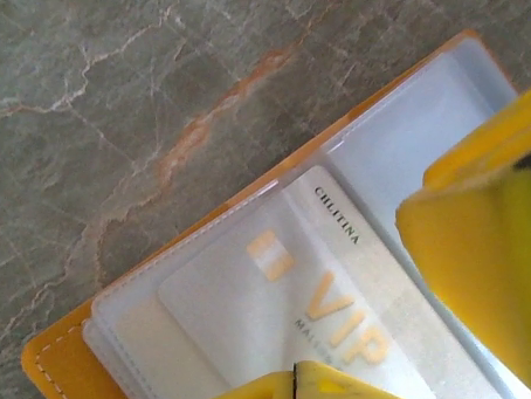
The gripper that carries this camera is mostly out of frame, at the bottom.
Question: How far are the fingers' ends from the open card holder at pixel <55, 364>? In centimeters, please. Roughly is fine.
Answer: 6 cm

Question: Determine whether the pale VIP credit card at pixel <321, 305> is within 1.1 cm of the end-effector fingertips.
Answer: no

